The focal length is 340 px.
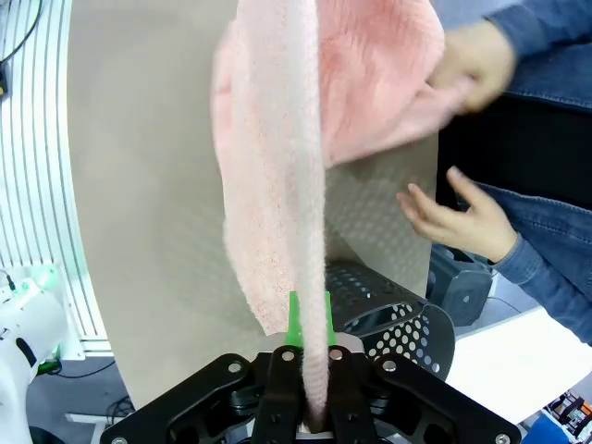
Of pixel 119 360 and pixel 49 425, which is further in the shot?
pixel 49 425

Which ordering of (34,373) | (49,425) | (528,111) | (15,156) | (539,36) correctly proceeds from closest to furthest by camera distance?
1. (539,36)
2. (528,111)
3. (34,373)
4. (15,156)
5. (49,425)

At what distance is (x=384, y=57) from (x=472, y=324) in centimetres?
137.0

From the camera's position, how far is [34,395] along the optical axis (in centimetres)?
139.4

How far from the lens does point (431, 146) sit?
53.6cm

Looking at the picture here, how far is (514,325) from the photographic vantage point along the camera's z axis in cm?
73.1

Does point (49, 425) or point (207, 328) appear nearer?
point (207, 328)

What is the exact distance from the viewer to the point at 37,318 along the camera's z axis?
0.50 meters

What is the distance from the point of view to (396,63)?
11.77 inches

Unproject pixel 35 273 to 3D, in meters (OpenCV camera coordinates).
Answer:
(-0.554, 0.096, 0.553)

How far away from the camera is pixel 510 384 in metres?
0.81

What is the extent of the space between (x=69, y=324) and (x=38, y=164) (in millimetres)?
349

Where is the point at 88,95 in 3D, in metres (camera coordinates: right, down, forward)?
(-0.303, -0.192, 0.395)

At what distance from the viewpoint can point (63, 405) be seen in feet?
4.77

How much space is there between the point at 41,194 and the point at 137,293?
1.025 ft

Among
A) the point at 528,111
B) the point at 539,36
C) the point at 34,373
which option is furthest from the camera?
the point at 34,373

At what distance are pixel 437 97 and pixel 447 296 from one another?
1083 millimetres

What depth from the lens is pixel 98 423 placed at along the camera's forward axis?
1.51m

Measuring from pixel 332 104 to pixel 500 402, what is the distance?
3.426 ft

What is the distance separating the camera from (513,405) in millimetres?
861

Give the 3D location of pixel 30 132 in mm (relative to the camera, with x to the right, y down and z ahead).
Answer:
(-528, -188, 493)

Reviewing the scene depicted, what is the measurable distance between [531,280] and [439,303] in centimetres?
93.0
